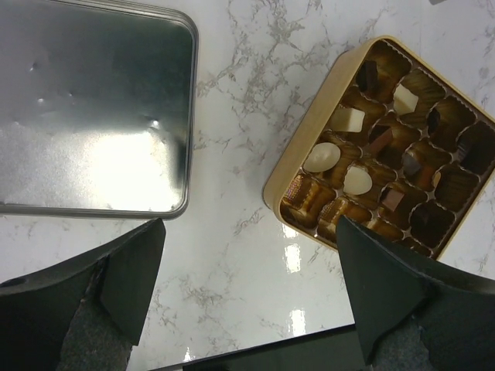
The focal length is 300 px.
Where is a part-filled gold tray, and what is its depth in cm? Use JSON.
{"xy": [418, 154], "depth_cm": 30.4}
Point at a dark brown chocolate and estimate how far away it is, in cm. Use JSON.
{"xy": [366, 77], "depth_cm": 27.3}
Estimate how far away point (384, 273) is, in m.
0.094
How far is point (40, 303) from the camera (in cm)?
6.3
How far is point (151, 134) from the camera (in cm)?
27.9
